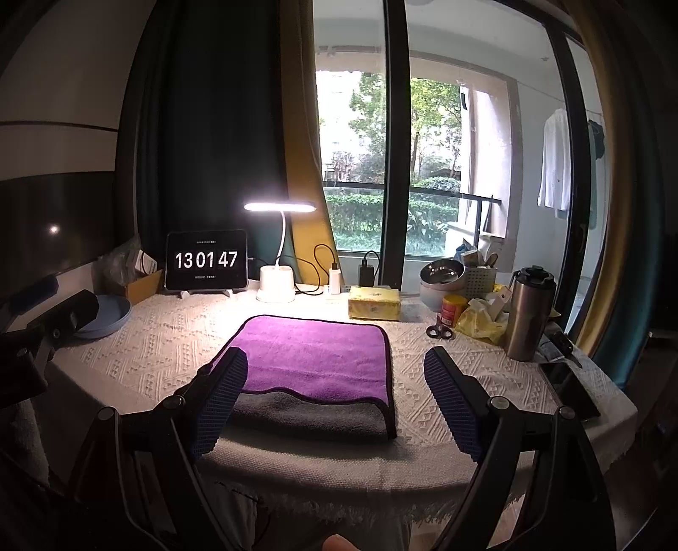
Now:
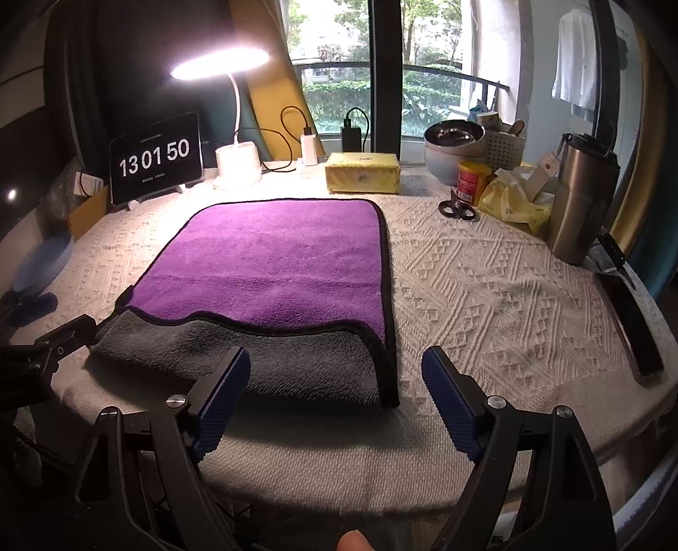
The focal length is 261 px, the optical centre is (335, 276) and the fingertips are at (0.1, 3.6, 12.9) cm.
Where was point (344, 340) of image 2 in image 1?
[366, 406]
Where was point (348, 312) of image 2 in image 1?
[367, 394]
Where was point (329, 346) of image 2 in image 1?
[358, 410]
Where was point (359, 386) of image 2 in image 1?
[376, 427]
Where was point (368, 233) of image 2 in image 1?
[377, 350]
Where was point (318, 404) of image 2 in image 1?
[353, 436]
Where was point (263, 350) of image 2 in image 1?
[320, 411]
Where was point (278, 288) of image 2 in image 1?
[323, 379]
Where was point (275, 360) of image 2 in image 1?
[328, 415]
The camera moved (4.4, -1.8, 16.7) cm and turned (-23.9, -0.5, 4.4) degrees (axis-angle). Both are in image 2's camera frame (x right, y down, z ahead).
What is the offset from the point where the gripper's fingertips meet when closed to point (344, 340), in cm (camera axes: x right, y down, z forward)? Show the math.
In image 1: (366, 406)
Lens distortion: too large to triangulate
Estimated depth ≈ 18.3 cm
Right of the camera = (x − centre x) × depth ÷ focal length = (344 − 335) × 18.3 ÷ 261 = 0.6 cm
Down from the camera = (y − centre y) × depth ÷ focal length = (340 − 276) × 18.3 ÷ 261 = 4.5 cm
From the fingertips = (right, down, depth) − fingertips = (0.6, 4.5, 18.3) − (0.1, 3.6, 12.9) = (0.5, 0.9, 5.4) cm
Between the fingers? no
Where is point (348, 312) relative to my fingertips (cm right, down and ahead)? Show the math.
In image 1: (367, 394)
Lens distortion: too large to triangulate
Estimated depth ≈ 20.9 cm
Right of the camera = (x − centre x) × depth ÷ focal length = (348 − 335) × 20.9 ÷ 261 = 1.0 cm
Down from the camera = (y − centre y) × depth ÷ focal length = (312 − 276) × 20.9 ÷ 261 = 2.9 cm
From the fingertips = (right, down, depth) − fingertips = (1.0, 2.9, 20.9) − (0.1, 3.6, 12.9) = (0.9, -0.7, 8.0) cm
Between the fingers? no
